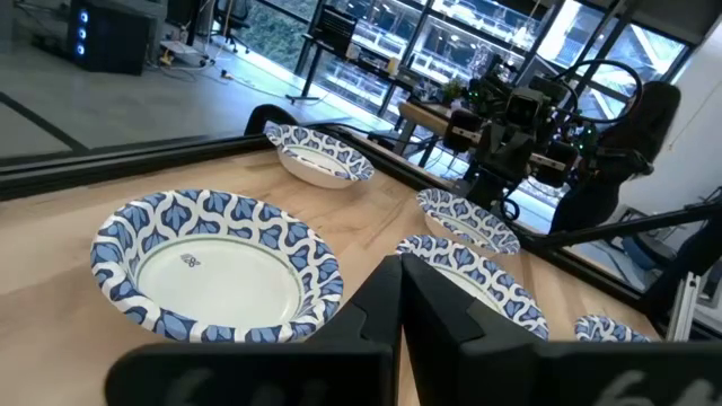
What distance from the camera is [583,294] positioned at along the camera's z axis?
628mm

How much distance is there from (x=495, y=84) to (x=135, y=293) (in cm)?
57.0

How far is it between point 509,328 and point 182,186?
42.3 centimetres

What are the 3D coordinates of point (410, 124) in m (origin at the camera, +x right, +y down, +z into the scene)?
(0.254, -0.463, 2.056)

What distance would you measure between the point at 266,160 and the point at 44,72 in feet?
9.719

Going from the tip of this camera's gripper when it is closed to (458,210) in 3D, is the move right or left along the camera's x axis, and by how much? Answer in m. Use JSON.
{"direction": "right", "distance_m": 0.163}

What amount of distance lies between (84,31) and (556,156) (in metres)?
3.485

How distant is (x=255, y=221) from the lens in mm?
361

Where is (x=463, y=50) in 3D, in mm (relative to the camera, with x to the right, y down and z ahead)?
(1117, -1784, 4136)

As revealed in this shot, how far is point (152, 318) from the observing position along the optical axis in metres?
0.205

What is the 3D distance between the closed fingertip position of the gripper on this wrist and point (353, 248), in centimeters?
34.4

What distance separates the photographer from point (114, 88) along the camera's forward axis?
2.775 m

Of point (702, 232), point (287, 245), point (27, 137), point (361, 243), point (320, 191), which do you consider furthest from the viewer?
point (27, 137)

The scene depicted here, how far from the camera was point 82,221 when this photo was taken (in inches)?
11.95

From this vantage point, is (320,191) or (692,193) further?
(692,193)

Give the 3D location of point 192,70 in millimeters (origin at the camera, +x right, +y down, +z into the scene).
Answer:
(-1888, -1495, 3972)

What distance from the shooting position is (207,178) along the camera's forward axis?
1.480 ft

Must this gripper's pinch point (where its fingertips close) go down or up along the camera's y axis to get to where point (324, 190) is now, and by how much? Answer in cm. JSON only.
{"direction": "up", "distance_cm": 4.5}

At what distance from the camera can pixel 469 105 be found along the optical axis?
59.5 cm

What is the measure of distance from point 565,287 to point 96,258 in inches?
25.96

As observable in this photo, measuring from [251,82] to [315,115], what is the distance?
975 mm

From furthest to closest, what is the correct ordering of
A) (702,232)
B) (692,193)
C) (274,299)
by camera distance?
1. (692,193)
2. (702,232)
3. (274,299)

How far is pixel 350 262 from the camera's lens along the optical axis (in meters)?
0.422

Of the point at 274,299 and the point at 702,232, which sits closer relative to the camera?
the point at 274,299

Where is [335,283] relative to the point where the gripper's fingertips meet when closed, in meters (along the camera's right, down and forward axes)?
(-0.034, 0.044, 0.192)

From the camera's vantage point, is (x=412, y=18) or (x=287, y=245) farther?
(x=412, y=18)

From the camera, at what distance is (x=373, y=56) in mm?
4439
